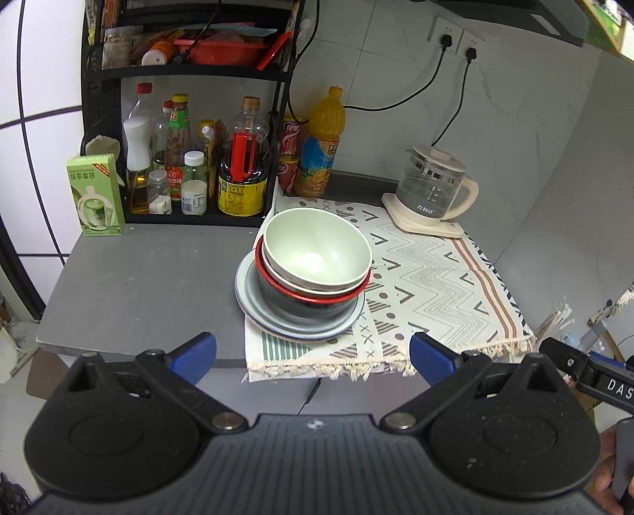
The distance between the lens and the bare grey countertop at pixel (146, 277) is 44 centimeters.
Going straight from the pale green round bowl at pixel (317, 249) to the white zigzag-patterned cloth at pixel (436, 277) covers 30 centimeters.
Looking through the camera, the pale green round bowl at pixel (317, 249) is about 45 centimeters away.
The distance between the lens and the white zigzag-patterned cloth at pixel (436, 277) is 59 centimeters.
